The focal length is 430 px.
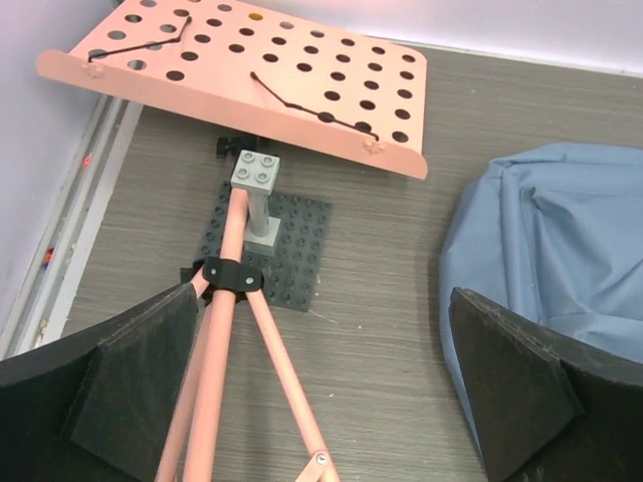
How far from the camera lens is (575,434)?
0.073 meters

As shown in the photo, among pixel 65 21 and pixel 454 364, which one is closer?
pixel 454 364

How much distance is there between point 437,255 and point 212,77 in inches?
12.60

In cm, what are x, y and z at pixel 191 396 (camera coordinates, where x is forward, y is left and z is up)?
(34.8, 10.4, -12.4)

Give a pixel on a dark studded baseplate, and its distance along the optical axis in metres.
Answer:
(289, 246), 0.476 metres

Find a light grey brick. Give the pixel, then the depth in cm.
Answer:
(256, 173), 34.7 cm

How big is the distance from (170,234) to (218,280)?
14.3 cm

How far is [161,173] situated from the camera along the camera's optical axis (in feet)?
1.658

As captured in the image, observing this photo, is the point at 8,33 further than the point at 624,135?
No

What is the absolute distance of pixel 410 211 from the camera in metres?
0.507

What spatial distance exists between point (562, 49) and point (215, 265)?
0.594m

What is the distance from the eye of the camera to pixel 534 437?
88 mm

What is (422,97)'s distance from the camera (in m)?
0.543

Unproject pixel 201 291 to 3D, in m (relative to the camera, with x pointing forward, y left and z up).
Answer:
(0.347, 0.095, -0.041)

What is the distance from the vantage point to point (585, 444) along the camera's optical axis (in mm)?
70

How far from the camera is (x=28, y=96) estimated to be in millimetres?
457

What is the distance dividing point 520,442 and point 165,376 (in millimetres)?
92

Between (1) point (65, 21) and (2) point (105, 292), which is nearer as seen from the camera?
(2) point (105, 292)

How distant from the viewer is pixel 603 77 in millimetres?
621
